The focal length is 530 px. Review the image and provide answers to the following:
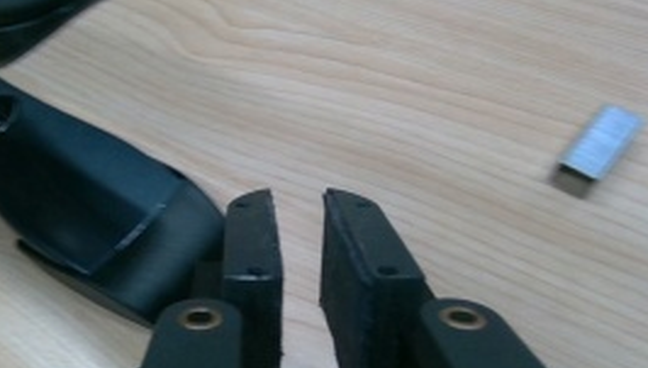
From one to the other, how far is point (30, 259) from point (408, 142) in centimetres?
13.6

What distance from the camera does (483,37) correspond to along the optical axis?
9.26 inches

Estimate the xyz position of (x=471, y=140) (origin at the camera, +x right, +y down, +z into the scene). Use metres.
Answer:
(0.052, -0.015, 0.198)

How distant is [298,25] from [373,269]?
18.6 centimetres

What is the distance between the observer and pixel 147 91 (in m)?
0.214

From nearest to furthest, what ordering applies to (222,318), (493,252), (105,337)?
(222,318), (105,337), (493,252)

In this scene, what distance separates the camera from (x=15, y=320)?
150 millimetres

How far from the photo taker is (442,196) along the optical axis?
0.600 ft

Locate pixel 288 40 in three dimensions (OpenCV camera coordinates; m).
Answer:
(-0.016, -0.063, 0.234)

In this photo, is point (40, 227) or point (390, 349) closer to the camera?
point (390, 349)

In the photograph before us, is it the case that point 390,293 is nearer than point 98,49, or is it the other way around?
point 390,293

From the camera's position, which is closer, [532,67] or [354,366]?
[354,366]

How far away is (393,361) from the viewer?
0.077 metres

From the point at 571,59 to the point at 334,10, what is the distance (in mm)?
100

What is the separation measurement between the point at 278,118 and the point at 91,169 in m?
0.073

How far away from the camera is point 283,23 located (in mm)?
242

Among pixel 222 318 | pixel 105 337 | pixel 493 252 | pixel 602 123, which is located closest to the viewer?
pixel 222 318

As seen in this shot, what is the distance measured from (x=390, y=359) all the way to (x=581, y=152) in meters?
0.134

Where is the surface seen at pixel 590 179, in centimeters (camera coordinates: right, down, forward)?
(8.3, -0.1, 17.8)

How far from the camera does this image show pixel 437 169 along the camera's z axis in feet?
0.624

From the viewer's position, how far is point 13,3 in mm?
82

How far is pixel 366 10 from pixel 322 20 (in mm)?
21

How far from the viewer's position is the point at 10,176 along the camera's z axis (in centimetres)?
16.7
